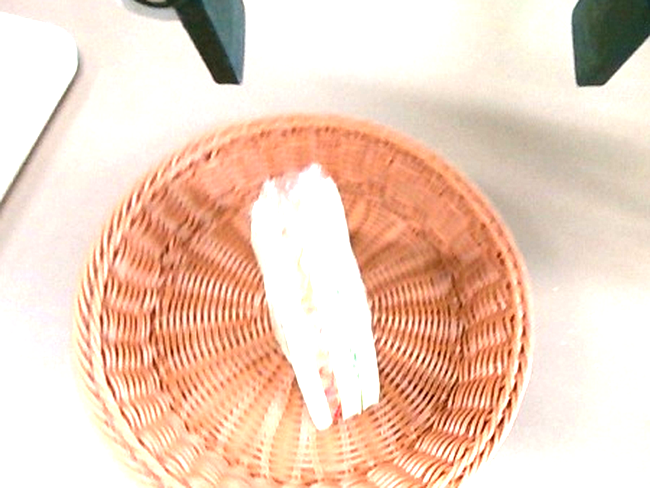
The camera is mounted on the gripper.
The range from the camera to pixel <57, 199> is 446 millimetres.
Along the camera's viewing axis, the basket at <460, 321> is 408 millimetres out.
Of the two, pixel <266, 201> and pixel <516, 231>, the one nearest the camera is pixel <266, 201>.
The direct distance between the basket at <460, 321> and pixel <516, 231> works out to 99 millimetres.
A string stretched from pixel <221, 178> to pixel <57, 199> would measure 133 millimetres.
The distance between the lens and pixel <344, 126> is 418 millimetres.
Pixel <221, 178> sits 423 millimetres from the camera.
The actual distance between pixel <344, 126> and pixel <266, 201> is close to 133 millimetres.
